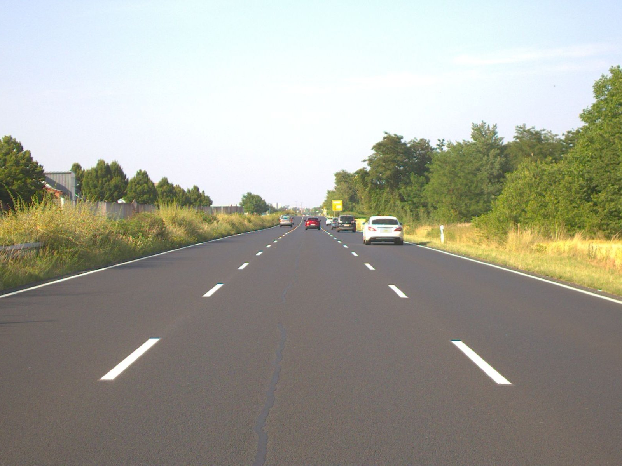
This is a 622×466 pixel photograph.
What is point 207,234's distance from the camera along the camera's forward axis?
6871cm

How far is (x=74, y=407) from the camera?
10.2 metres

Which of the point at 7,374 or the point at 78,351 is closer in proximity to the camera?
the point at 7,374

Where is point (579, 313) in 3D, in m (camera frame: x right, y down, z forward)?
(4.04, 1.21, 20.04)

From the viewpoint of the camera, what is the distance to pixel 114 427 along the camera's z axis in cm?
931

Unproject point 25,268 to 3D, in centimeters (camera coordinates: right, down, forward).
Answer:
(-585, 73, 2731)

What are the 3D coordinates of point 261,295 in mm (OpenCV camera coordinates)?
(-876, 1103, 23635)

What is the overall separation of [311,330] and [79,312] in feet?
13.9

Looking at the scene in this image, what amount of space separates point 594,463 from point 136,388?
4498 millimetres

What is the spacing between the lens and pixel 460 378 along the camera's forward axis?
12.1 meters

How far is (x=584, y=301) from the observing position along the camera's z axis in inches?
901

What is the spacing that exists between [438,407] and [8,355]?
5325 mm

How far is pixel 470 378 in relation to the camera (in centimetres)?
1216

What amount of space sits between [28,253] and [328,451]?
22.9m

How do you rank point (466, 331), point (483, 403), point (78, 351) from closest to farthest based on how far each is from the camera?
point (483, 403) < point (78, 351) < point (466, 331)

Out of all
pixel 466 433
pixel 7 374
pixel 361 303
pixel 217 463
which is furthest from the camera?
pixel 361 303

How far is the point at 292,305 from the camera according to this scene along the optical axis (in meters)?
21.0

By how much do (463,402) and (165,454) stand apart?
124 inches

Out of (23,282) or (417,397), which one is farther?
(23,282)

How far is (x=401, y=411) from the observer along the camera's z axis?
10.1 meters

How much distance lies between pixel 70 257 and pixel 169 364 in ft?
68.1

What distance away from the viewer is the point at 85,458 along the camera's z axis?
8226mm

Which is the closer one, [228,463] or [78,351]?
[228,463]
